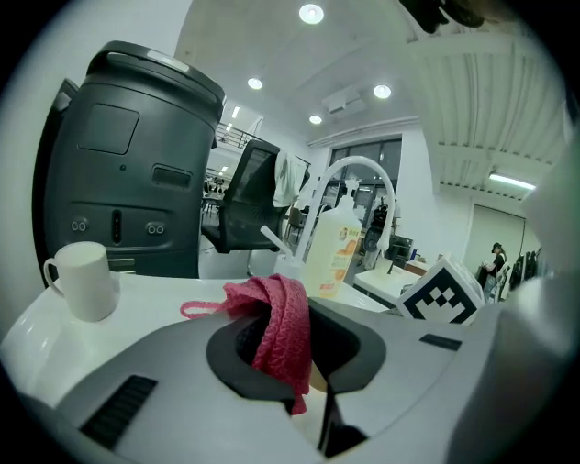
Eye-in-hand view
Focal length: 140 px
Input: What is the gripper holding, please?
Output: A reddish-pink cloth
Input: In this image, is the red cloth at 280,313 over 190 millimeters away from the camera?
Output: No
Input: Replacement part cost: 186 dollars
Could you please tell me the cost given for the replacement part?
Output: 186 dollars
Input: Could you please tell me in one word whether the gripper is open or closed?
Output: Closed
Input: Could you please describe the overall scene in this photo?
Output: A gripper is holding a reddish-pink cloth over a glossy white surface, with a white mug, a bottle of yellowish liquid and a curved white spout nearby. A large dark grey container and a black office chair stand behind it. The background is a bright indoor space with ceiling lights, and a person is visible on the far right.
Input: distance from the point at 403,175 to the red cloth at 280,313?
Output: 5428 millimeters
